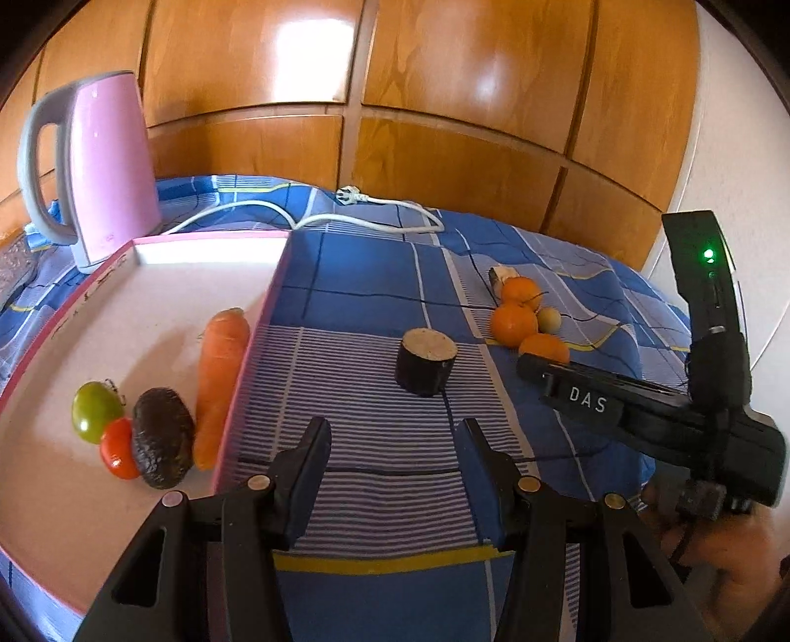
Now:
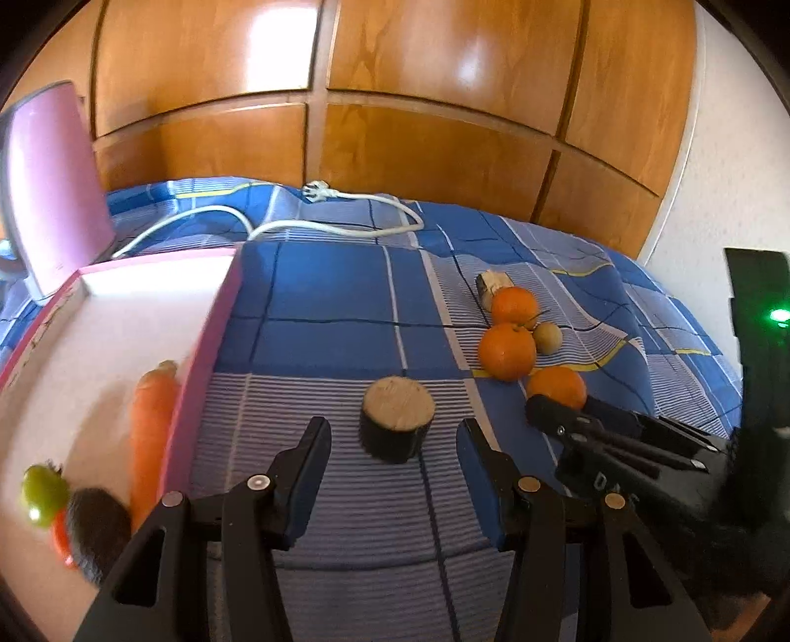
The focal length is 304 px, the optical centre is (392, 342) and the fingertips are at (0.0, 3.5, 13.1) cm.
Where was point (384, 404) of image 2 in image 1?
[417, 344]
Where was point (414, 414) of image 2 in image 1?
[441, 352]
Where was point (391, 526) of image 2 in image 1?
[421, 442]
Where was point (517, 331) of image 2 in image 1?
[522, 307]
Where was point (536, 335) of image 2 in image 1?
[539, 316]
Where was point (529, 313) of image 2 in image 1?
[532, 294]
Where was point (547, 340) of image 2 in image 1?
[547, 319]
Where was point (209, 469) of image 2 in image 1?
[267, 393]
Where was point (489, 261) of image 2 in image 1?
[501, 261]
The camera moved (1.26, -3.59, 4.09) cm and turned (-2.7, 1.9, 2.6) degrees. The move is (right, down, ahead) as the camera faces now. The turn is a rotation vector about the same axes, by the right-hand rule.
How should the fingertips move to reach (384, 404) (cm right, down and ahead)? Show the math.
In image 1: (417, 344)
Lens distortion: small
Without the rotation = (417, 344) rotated by (2.7, -1.9, -2.6) degrees = (407, 329)
Shift in y = 329 - 404 = -75 px
Pixels from centre = 329 - 342 = -13 px
Depth = (focal length × move down - pixels from centre × move ahead) / shift = (304 × (-3.59) - (-13) × 4.09) / (-75) = (-1091.36 - (-53.17)) / (-75) = -1038.19 / (-75) = 13.8 cm
Right of the camera = (x - centre x) × depth / focal length = (384 - 392) × 13.8 / 304 = -0.4 cm
Down from the camera = (y - centre y) × depth / focal length = (404 - 342) × 13.8 / 304 = 2.8 cm
Offset = (right, down, depth) - fingertips = (-0.4, 2.8, 13.8) - (0.0, 3.5, 13.1) = (-0.4, -0.7, 0.7) cm
If I closed now, would that point be between the fingertips? maybe
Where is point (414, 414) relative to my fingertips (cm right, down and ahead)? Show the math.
In image 1: (441, 352)
Lens distortion: small
Without the rotation = (441, 352) rotated by (2.7, -1.9, -2.6) degrees = (431, 336)
Shift in y = 336 - 414 = -78 px
Pixels from centre = 336 - 342 = -6 px
Depth = (focal length × move down - pixels from centre × move ahead) / shift = (304 × (-3.59) - (-6) × 4.09) / (-78) = (-1091.36 - (-24.54)) / (-78) = -1066.82 / (-78) = 13.7 cm
Right of the camera = (x - centre x) × depth / focal length = (414 - 392) × 13.7 / 304 = 1.0 cm
Down from the camera = (y - centre y) × depth / focal length = (414 - 342) × 13.7 / 304 = 3.2 cm
Offset = (right, down, depth) - fingertips = (1.0, 3.2, 13.7) - (0.0, 3.5, 13.1) = (1.0, -0.3, 0.6) cm
If I closed now, would that point be between the fingertips? maybe
